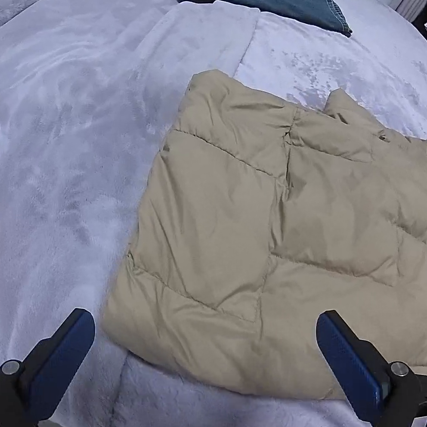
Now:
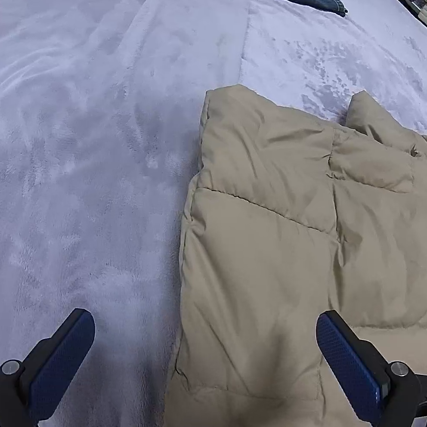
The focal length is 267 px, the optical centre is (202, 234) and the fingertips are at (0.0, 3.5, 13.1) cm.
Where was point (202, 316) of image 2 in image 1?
[154, 210]
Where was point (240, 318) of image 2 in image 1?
[184, 219]
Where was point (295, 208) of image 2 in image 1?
[245, 153]
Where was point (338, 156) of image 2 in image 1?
[298, 128]
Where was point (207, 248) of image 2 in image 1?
[168, 167]
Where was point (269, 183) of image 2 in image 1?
[224, 132]
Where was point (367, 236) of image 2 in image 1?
[311, 182]
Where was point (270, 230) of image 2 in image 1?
[219, 162]
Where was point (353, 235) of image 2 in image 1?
[298, 181]
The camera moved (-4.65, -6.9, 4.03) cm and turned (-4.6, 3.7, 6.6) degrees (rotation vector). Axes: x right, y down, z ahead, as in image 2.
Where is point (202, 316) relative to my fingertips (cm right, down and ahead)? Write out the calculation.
Same point in image 1: (154, 210)
Lens distortion: small
With the camera's turn undone = (154, 210) rotated by (4.6, -3.7, -6.6) degrees = (132, 195)
Parallax in y = 195 - 316 = -121 px
Pixels from centre = 195 - 234 = -39 px
Depth = (focal length * move down - pixels from centre * move ahead) / parallax = (267 * (-6.9) - (-39) * 4.03) / (-121) = (-1842.3 - (-157.17)) / (-121) = -1685.13 / (-121) = 13.9 cm
Right of the camera = (x - centre x) * depth / focal length = (202 - 202) * 13.9 / 267 = 0.0 cm
Down from the camera = (y - centre y) * depth / focal length = (316 - 234) * 13.9 / 267 = 4.3 cm
Offset = (right, down, depth) - fingertips = (0.0, 4.3, 13.9) - (0.0, 3.5, 13.1) = (0.0, 0.8, 0.8) cm
Would closing now pinch that exact spot? maybe
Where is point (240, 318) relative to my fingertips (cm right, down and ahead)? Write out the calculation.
Same point in image 1: (184, 219)
Lens distortion: small
With the camera's turn undone = (184, 219) rotated by (4.6, -3.7, -6.6) degrees = (164, 200)
Parallax in y = 200 - 318 = -118 px
Pixels from centre = 200 - 234 = -34 px
Depth = (focal length * move down - pixels from centre * move ahead) / parallax = (267 * (-6.9) - (-34) * 4.03) / (-118) = (-1842.3 - (-137.02)) / (-118) = -1705.28 / (-118) = 14.5 cm
Right of the camera ~ 2.2 cm
Down from the camera ~ 4.8 cm
Offset = (right, down, depth) - fingertips = (2.2, 4.8, 14.5) - (0.0, 3.5, 13.1) = (2.2, 1.3, 1.4) cm
Would closing now pinch that exact spot? maybe
